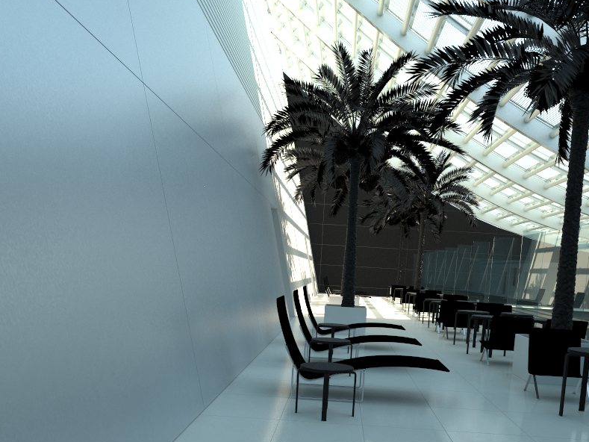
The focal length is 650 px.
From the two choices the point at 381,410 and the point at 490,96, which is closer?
the point at 381,410

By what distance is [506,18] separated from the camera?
990 centimetres

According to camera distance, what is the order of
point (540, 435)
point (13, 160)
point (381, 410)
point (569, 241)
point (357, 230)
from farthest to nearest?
point (357, 230), point (569, 241), point (381, 410), point (540, 435), point (13, 160)

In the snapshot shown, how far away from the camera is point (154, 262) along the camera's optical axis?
5855 mm

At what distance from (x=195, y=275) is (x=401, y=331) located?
1033cm

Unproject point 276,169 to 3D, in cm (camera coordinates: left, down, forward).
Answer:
(59, -168, 2262)

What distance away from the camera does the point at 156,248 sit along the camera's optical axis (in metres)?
6.00

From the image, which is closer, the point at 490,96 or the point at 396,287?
the point at 490,96

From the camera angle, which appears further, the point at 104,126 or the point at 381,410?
the point at 381,410

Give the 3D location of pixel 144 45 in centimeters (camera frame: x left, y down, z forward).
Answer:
(152, -173, 715)

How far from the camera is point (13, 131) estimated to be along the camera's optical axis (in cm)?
371

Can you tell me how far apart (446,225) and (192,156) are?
3335cm

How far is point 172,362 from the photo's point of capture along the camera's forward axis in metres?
5.72

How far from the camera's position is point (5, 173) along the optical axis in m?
3.50

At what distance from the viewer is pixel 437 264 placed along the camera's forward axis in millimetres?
29108

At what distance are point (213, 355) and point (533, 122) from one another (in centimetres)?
1724

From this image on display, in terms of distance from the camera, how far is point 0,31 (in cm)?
385

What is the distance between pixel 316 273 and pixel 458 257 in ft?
58.1

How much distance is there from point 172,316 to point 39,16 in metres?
2.70

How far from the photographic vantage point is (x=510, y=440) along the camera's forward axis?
19.1 feet

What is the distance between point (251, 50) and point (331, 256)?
21296 millimetres

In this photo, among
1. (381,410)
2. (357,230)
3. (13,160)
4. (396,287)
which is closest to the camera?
(13,160)

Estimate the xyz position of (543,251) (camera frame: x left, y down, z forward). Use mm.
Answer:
(-5729, 678, 14941)
